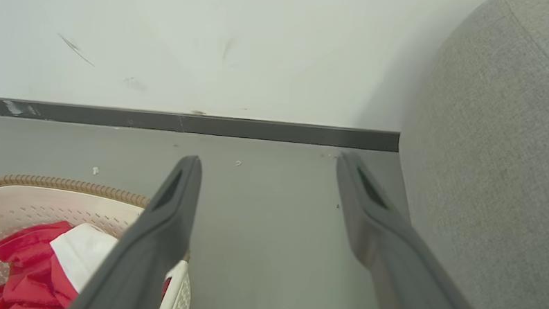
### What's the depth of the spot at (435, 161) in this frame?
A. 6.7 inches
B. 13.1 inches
B

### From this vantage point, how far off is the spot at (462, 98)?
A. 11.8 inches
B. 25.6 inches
A

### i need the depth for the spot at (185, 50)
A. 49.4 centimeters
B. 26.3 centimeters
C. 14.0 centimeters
A

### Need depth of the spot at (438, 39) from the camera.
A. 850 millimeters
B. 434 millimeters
B

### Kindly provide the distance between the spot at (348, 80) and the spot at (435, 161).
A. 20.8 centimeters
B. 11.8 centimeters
A

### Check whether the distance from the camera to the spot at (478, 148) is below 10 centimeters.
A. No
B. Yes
A

